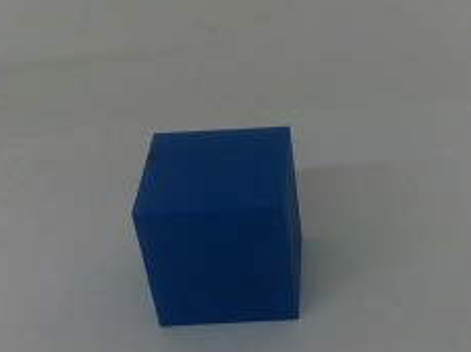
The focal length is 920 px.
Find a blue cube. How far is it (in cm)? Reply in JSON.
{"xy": [218, 224], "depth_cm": 30.4}
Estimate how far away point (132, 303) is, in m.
0.348
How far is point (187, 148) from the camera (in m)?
0.330
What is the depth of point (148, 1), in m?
0.574
